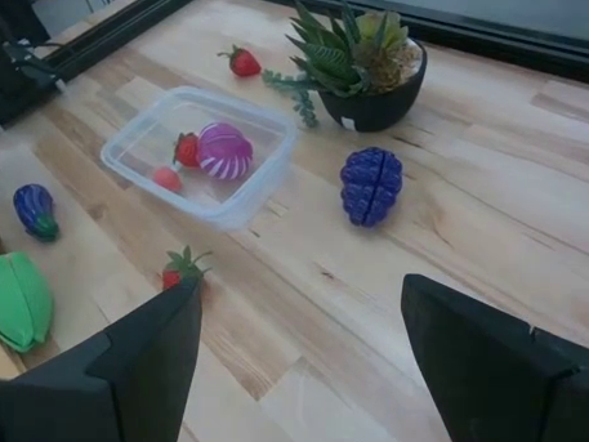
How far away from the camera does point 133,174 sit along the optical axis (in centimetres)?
36.2

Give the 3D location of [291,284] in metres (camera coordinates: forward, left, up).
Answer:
(0.329, 0.003, -0.049)

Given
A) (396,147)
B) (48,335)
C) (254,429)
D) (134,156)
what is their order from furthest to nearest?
(134,156), (396,147), (48,335), (254,429)

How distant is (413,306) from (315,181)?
0.294 meters

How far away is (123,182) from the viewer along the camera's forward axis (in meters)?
0.439

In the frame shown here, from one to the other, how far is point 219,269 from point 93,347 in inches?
11.22

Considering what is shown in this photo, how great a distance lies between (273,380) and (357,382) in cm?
5.6

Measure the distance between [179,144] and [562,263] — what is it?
33.4cm

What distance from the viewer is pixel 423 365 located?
0.097m

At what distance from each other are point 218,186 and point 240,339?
0.160 meters

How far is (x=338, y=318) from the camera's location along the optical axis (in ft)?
1.000

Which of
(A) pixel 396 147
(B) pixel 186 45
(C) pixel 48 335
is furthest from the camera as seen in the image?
(B) pixel 186 45

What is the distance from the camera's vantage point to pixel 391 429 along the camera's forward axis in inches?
10.09

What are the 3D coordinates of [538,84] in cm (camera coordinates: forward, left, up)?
(41.4, -23.1, 13.0)

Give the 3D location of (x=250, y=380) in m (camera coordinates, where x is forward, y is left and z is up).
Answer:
(0.288, 0.031, -0.110)

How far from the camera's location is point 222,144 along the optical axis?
1.226 ft

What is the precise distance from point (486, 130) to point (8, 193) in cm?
51.6

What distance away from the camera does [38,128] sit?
1.777 ft

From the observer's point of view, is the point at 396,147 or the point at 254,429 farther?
the point at 396,147

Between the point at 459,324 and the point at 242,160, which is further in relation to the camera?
the point at 242,160

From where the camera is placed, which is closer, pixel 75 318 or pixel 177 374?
pixel 177 374

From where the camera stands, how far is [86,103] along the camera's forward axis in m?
0.554

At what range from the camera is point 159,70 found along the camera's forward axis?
57.2 centimetres
